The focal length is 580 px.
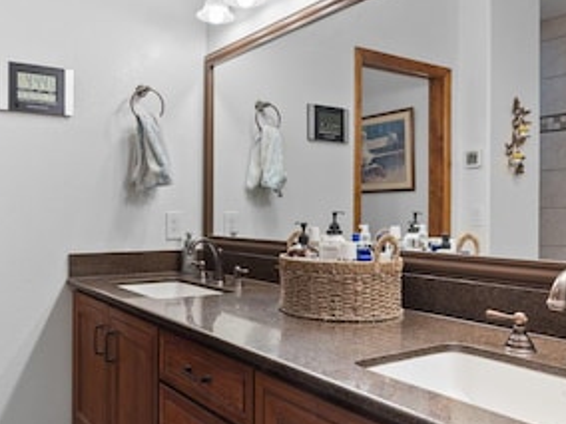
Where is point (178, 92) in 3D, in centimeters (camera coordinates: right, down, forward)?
(-48, -53, 259)

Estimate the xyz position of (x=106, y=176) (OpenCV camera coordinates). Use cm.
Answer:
(-75, -15, 239)

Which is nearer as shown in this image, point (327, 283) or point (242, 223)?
point (327, 283)

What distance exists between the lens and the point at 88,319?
6.84ft

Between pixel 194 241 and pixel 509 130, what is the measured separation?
1.41m

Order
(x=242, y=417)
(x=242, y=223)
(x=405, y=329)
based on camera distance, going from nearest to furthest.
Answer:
(x=242, y=417), (x=405, y=329), (x=242, y=223)

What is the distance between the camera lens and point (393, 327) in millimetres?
1480

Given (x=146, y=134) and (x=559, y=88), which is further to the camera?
(x=146, y=134)

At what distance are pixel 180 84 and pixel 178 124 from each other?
0.59ft

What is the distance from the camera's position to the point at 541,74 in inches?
57.1

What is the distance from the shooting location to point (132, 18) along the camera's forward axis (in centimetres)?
247

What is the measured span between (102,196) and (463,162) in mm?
1446

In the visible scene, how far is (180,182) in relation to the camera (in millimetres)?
2597

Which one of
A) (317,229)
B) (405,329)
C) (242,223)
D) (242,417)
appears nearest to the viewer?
(242,417)

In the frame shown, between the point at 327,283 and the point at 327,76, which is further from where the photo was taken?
the point at 327,76

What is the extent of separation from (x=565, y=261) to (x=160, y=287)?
4.79ft

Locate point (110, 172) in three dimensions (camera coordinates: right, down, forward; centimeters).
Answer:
(-73, -17, 240)

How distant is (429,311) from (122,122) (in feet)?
4.85

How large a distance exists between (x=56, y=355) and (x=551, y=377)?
182cm

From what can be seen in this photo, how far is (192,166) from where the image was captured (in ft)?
8.62

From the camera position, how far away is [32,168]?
7.22ft

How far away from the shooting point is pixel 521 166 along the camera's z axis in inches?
58.9

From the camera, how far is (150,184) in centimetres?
239
